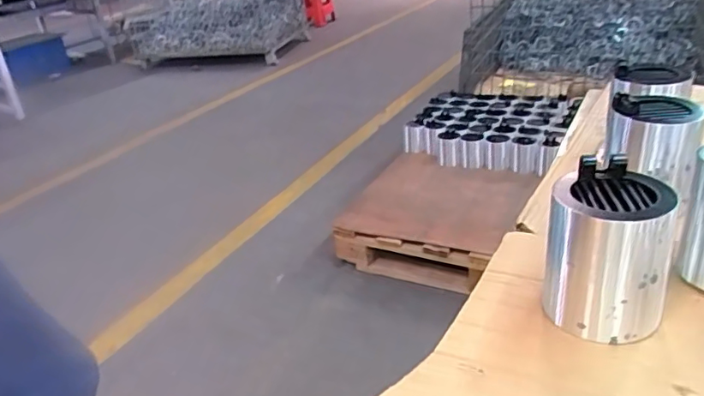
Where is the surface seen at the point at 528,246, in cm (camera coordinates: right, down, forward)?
(17.8, 4.9, 57.7)

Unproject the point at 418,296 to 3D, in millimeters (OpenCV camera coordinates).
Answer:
(204, 301, 1753)

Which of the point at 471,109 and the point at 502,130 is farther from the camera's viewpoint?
the point at 471,109

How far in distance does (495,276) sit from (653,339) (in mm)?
145

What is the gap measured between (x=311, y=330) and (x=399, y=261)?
0.359 m

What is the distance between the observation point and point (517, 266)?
55.4 centimetres

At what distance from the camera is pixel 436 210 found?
190.3cm

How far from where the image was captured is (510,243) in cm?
58.6

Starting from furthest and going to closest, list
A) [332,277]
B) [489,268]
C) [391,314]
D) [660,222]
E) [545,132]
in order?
[545,132]
[332,277]
[391,314]
[489,268]
[660,222]

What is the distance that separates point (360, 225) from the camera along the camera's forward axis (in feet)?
6.203

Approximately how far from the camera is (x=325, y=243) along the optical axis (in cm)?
209.6

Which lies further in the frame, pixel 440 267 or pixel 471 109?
pixel 471 109

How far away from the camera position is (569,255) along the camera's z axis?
448 millimetres

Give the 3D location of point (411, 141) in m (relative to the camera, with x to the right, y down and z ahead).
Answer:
(0.255, -0.244, 2.441)

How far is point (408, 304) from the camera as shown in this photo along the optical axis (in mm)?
1718

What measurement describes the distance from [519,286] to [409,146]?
6.404 ft

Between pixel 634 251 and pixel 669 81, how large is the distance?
36.6 cm

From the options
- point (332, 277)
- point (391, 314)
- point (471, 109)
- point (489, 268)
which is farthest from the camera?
point (471, 109)

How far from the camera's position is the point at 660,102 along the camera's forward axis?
613 mm

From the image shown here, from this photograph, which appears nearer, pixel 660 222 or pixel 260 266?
pixel 660 222

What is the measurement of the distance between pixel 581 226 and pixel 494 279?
5.38 inches

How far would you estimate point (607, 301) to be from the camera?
0.432m

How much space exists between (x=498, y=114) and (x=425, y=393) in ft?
7.036
